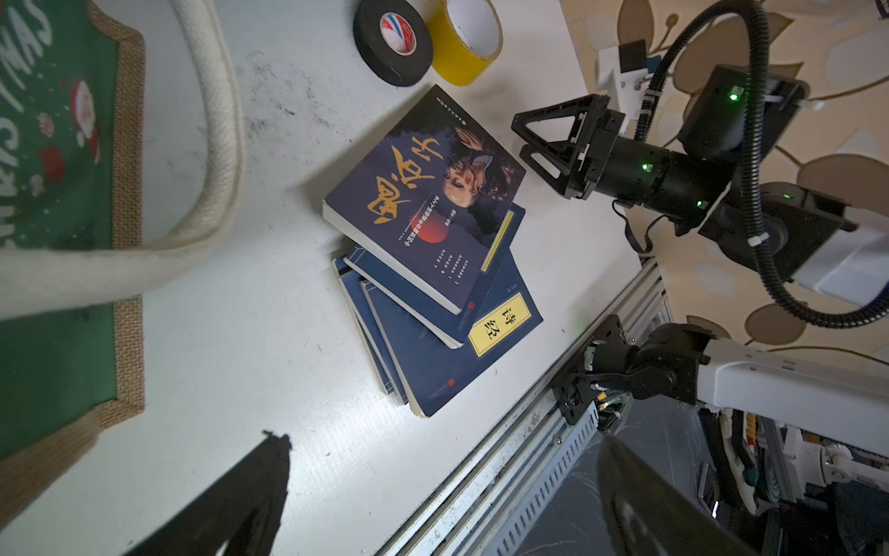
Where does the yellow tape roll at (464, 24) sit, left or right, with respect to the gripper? Right.
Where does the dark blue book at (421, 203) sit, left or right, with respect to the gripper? Left.
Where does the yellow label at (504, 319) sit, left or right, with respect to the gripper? Right.
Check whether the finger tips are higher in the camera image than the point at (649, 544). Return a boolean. True.
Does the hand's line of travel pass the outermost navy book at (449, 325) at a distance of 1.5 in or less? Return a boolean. False
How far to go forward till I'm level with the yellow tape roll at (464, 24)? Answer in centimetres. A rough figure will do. 37 cm.
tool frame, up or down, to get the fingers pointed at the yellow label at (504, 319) Down.
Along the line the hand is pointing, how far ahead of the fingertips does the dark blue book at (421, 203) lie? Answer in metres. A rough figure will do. 0.23 m.
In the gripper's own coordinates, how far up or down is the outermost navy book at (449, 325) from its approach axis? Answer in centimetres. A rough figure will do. Down by 8 cm.
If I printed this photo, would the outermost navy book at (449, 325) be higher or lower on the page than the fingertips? Higher.
